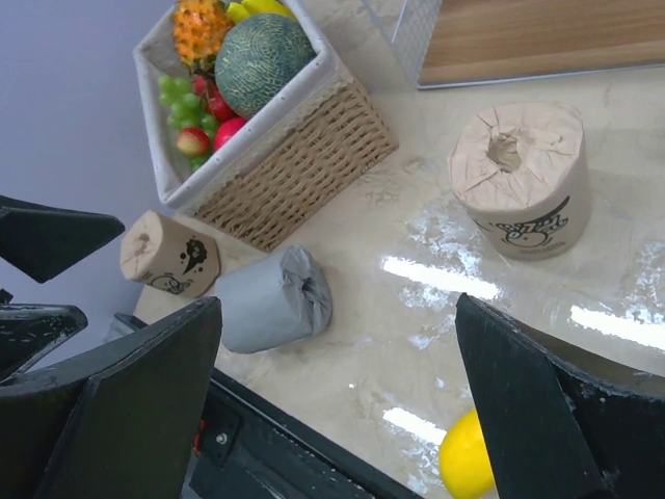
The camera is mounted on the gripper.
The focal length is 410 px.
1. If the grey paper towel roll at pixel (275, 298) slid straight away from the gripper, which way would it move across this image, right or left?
Left.
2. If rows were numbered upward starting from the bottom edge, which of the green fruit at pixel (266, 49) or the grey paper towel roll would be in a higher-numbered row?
The green fruit.
